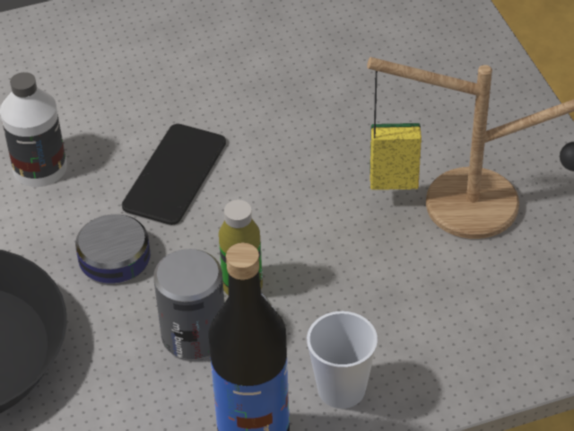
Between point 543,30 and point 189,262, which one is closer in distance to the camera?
point 189,262

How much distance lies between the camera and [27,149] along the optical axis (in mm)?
1866

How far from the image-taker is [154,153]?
1.94 m

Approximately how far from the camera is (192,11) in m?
2.13

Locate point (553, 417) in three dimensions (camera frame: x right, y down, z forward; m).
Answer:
(0.458, 0.345, 2.669)

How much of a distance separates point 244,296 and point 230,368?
3.48 inches

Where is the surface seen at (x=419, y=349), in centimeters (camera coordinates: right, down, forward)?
(14.7, 14.9, 173.2)

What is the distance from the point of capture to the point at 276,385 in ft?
5.04

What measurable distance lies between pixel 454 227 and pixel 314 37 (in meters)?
0.39

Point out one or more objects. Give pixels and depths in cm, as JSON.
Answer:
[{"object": "cup", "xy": [342, 347], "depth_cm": 168.8}]

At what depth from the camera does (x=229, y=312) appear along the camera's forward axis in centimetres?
147.7

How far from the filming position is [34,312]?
1.77m

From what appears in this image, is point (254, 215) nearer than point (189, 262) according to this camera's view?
No

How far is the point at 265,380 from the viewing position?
1518 millimetres

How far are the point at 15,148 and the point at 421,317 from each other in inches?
20.80

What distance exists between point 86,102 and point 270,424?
2.021 feet

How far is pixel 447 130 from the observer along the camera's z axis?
77.38 inches

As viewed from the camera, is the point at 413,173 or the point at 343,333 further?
the point at 413,173
